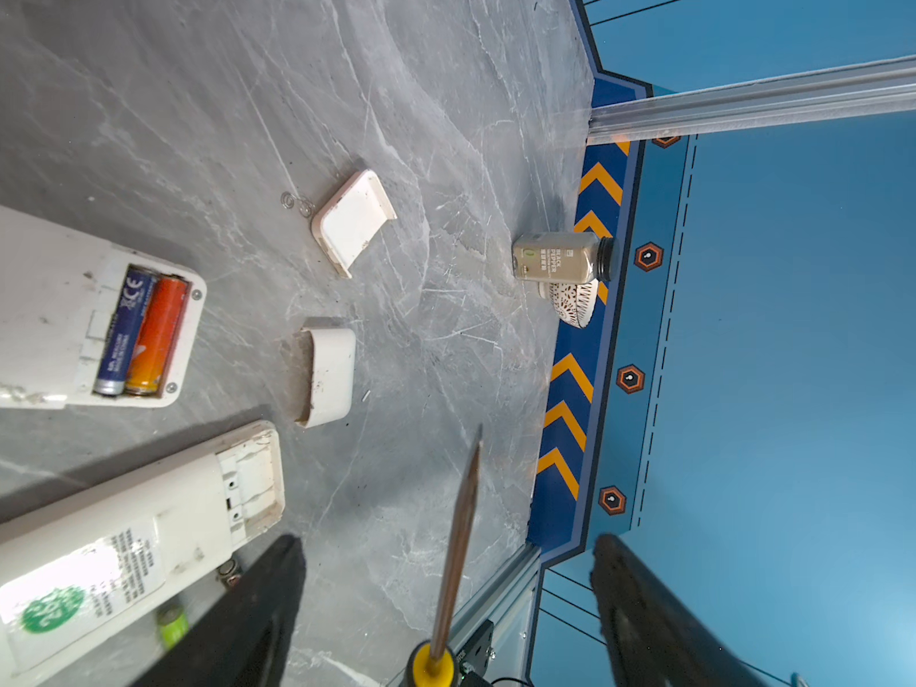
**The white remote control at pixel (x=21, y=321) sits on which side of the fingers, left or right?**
Left

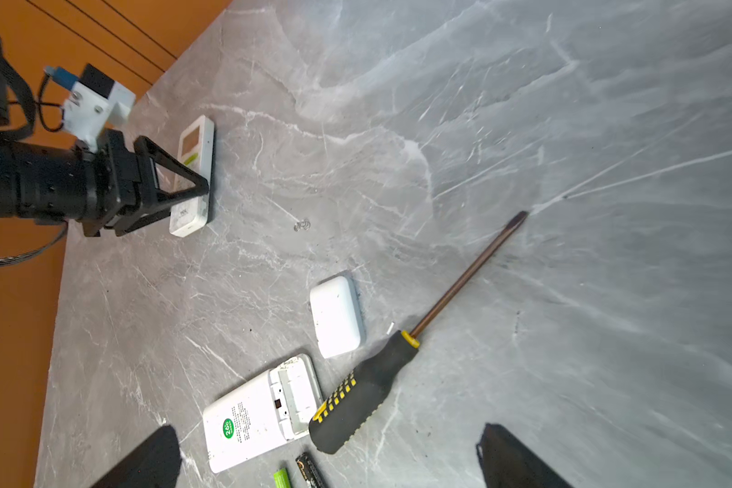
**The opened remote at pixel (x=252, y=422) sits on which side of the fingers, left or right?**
Left

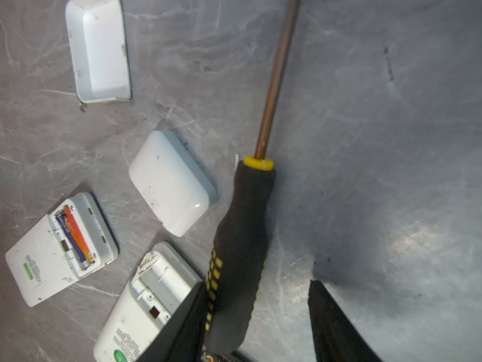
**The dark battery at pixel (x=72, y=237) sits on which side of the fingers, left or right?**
Left

